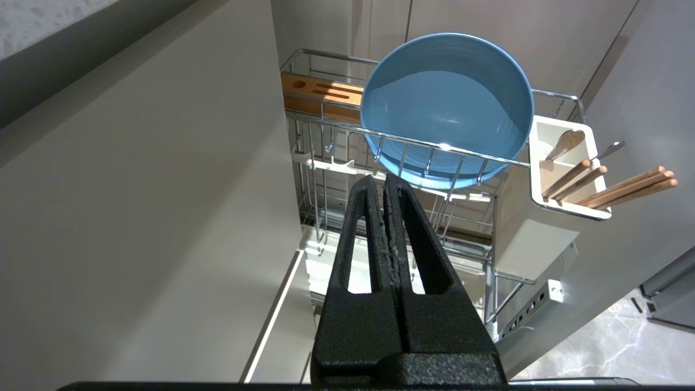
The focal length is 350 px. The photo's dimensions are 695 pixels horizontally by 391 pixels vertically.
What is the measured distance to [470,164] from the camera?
18.30 inches

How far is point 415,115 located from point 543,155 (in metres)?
0.172

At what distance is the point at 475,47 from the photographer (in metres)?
0.406

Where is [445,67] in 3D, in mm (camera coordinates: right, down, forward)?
(121, -166, 439)

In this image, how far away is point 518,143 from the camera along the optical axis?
1.432 ft

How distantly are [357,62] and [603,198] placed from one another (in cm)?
42.2

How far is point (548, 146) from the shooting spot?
18.21 inches

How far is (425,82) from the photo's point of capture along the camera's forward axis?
45.6 cm

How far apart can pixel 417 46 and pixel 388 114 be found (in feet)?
0.308

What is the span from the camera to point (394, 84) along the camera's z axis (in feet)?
1.513

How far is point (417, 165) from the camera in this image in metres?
0.486

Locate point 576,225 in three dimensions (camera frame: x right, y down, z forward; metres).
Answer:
(0.279, 0.031, 0.429)

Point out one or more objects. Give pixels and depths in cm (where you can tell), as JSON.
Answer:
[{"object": "plate", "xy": [446, 103]}, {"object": "chopsticks", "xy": [624, 187]}, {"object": "metal handle", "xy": [611, 149]}, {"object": "rack", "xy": [434, 149], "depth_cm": 45.7}, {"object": "cup", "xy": [564, 180]}]

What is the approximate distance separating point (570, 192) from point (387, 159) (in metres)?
0.223

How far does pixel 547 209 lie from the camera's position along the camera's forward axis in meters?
0.425
